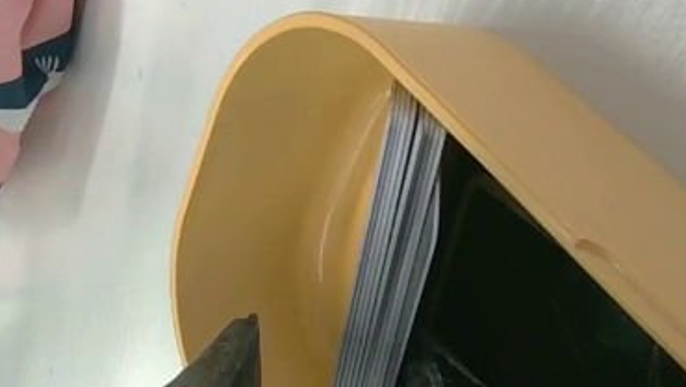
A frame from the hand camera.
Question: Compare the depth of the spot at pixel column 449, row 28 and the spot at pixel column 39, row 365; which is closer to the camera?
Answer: The spot at pixel column 449, row 28

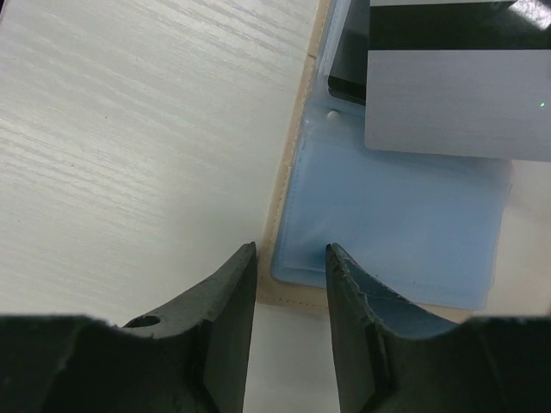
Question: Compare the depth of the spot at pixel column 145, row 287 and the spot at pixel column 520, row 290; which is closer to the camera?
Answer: The spot at pixel column 145, row 287

